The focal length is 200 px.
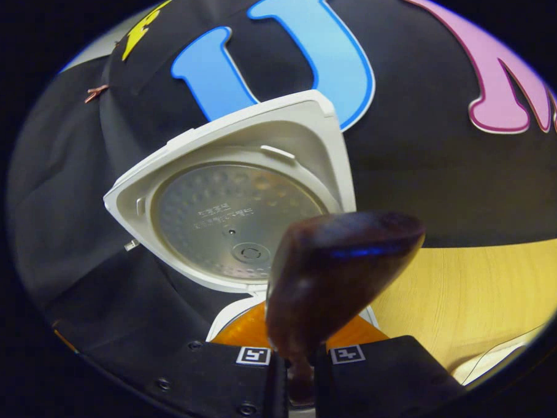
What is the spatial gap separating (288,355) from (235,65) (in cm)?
34.5

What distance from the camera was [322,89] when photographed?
197mm

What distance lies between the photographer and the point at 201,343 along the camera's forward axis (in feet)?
0.220

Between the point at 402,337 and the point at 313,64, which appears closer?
the point at 402,337

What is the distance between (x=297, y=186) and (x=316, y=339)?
0.115 meters

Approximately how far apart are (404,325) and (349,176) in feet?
1.134

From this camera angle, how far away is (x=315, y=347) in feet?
0.220

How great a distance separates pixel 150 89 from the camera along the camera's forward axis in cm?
28.0

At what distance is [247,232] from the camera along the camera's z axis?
185 millimetres

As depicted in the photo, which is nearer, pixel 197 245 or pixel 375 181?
pixel 197 245

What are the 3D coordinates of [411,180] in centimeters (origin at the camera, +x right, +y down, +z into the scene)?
(20.0, -4.9, 24.8)

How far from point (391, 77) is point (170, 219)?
299 mm

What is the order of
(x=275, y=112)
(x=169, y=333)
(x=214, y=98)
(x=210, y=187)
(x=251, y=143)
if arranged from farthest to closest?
(x=169, y=333) → (x=214, y=98) → (x=210, y=187) → (x=251, y=143) → (x=275, y=112)

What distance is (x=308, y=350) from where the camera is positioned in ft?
0.217

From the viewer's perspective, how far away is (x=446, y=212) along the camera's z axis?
10.13 inches

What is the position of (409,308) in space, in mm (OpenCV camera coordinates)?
(251, 222, 276)

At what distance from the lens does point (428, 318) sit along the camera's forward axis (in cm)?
23.2

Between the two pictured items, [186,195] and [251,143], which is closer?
[251,143]

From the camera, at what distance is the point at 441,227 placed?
11.37 inches

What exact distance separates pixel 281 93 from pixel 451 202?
1.078ft

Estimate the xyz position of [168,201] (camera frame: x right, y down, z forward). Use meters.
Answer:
(-0.101, -0.008, 0.162)

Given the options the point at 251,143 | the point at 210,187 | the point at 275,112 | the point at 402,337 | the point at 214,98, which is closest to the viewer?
the point at 402,337

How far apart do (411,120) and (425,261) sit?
0.367 m
